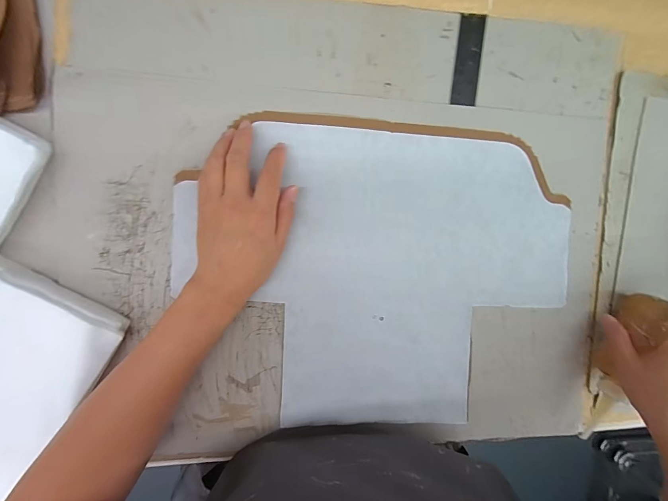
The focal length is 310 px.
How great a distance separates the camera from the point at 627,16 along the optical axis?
33.7cm

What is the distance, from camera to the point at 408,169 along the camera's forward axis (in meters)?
0.327

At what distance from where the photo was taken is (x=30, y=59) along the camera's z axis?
0.270 metres

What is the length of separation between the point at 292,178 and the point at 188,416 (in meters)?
0.260

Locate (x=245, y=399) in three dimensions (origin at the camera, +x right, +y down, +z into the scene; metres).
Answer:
(-0.091, 0.154, 0.322)

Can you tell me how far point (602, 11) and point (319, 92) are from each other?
31.6 cm

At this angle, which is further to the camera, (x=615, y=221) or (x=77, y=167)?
(x=615, y=221)

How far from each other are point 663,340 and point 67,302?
0.555 metres

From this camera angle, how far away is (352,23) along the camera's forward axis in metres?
0.307

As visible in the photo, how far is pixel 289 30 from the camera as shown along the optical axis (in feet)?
0.997

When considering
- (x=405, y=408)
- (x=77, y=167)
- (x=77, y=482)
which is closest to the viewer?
(x=77, y=482)

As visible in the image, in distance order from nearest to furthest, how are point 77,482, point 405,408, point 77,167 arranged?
point 77,482 → point 77,167 → point 405,408

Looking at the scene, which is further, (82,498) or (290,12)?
(290,12)

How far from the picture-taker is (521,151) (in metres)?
0.338

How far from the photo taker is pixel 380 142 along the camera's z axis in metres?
0.320

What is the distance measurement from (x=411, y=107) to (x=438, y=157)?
0.194 ft

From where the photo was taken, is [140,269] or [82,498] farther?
[140,269]

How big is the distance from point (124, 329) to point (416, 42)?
40.1 cm

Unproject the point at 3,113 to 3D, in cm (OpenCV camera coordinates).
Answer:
(-28.3, -11.8, 26.9)

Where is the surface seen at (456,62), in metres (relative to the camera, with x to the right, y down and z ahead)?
(0.127, -0.196, 0.326)

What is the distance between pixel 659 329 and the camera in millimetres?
308

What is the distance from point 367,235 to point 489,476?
23.1cm

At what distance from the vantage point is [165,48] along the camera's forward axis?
0.289 metres
